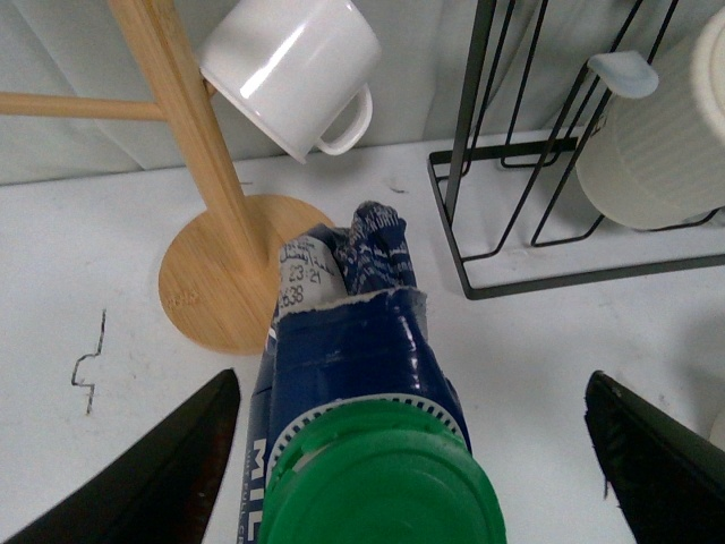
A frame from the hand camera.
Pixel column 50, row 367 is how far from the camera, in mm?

284 mm from the camera.

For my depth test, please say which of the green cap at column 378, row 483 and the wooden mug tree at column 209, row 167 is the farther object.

The wooden mug tree is further.

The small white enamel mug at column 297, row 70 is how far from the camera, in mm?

Maybe 193 mm.

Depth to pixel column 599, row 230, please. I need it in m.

Its depth is about 0.33 m.

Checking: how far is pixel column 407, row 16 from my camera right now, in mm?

It's roughly 265 mm from the lens.

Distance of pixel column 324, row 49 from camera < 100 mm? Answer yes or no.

No

